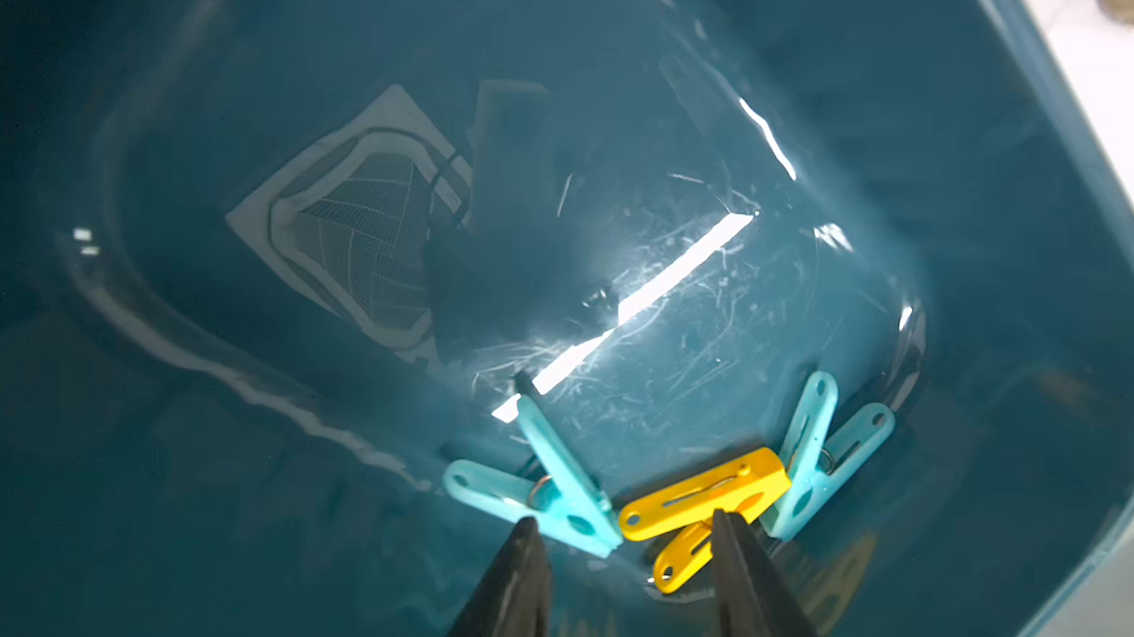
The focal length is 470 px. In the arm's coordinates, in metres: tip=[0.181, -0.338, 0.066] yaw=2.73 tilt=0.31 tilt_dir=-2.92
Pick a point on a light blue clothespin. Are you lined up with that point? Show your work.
Light blue clothespin: at (566, 489)
Spot straight below the gripper: (577, 397)
Error right in the image ≈ -0.005 m
Error up in the image ≈ -0.026 m
Image right, in the arm's axes = (cos(yaw), sin(yaw)) = (cos(2.73), sin(2.73)) = (-0.916, 0.400)
Image up, in the arm's axes = (-sin(yaw), cos(yaw)) = (-0.400, -0.916)
Move = error right * image right + error up * image up = -0.005 * (-0.916, 0.400) + (-0.026) * (-0.400, -0.916) = (0.015, 0.022) m
Target = tip + move = (0.181, -0.338) + (0.015, 0.022) = (0.196, -0.316) m
Length of the move = sqrt(0.015^2 + 0.022^2) = 0.027 m
Lined up (within 0.02 m)? 0.027 >= 0.02, so no
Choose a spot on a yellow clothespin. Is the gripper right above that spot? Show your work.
Yellow clothespin: at (704, 491)
Spot straight below the gripper: (577, 397)
Error right in the image ≈ 0.042 m
Error up in the image ≈ -0.039 m
Image right, in the arm's axes = (cos(yaw), sin(yaw)) = (cos(2.73), sin(2.73)) = (-0.916, 0.400)
Image up, in the arm's axes = (-sin(yaw), cos(yaw)) = (-0.400, -0.916)
Move = error right * image right + error up * image up = 0.042 * (-0.916, 0.400) + (-0.039) * (-0.400, -0.916) = (-0.023, 0.053) m
Target = tip + move = (0.181, -0.338) + (-0.023, 0.053) = (0.158, -0.285) m
Length of the move = sqrt((-0.023)^2 + 0.053^2) = 0.058 m
Lined up (within 0.02 m)? 0.058 >= 0.02, so no
